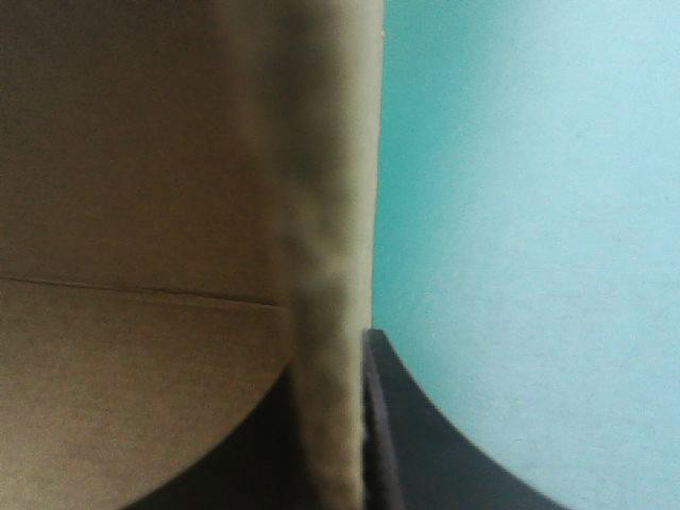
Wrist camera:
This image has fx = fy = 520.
Prompt: depth from camera for point <657, 376>
Measure in cm.
Response: approximately 18.2 cm

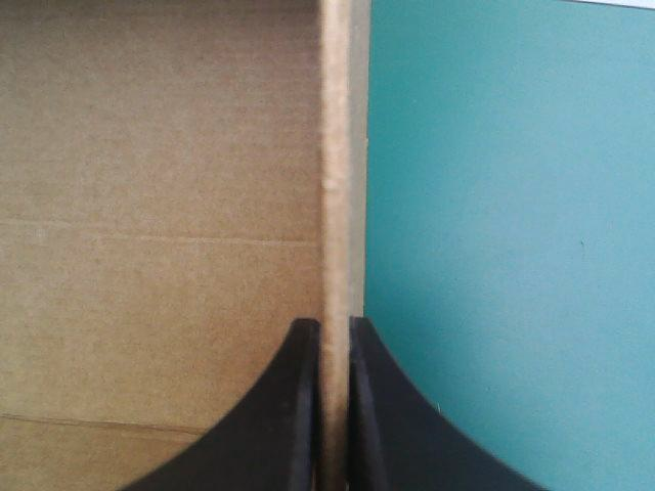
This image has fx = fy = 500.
Prompt: depth from camera for point <519, 95>
Measure in cm.
Response: approximately 41.9 cm

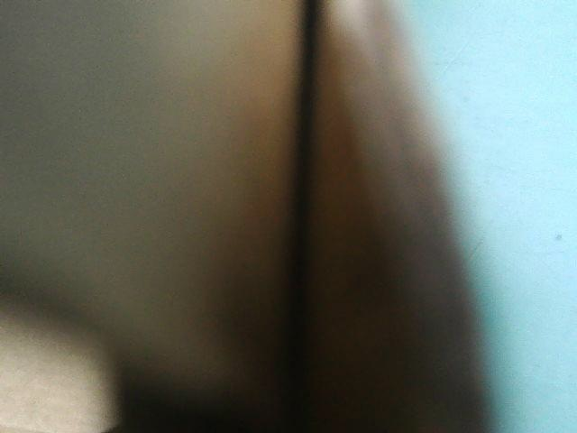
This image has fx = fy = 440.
Prompt: depth from camera for point <503, 381>
Measure in cm.
Response: approximately 23.3 cm

